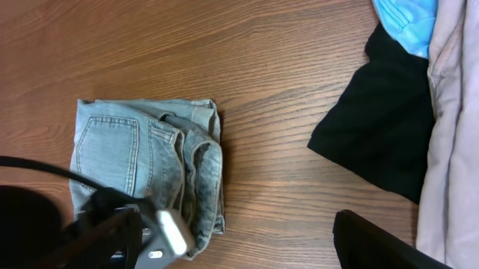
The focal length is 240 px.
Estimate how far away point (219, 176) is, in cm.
31.7
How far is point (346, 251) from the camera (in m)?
0.084
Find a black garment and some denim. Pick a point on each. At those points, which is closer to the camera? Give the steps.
Black garment: at (371, 134), depth ≈ 26.7 cm
Denim: at (147, 149), depth ≈ 33.9 cm
Compare the depths: 26.7 < 33.9
Answer: black garment
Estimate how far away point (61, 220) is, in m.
0.143
